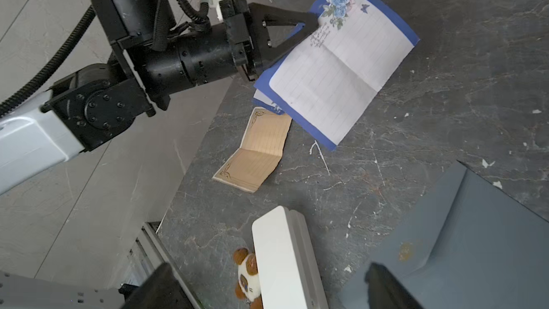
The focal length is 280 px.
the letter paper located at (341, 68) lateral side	right
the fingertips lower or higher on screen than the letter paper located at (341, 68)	lower
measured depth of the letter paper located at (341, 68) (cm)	31.7
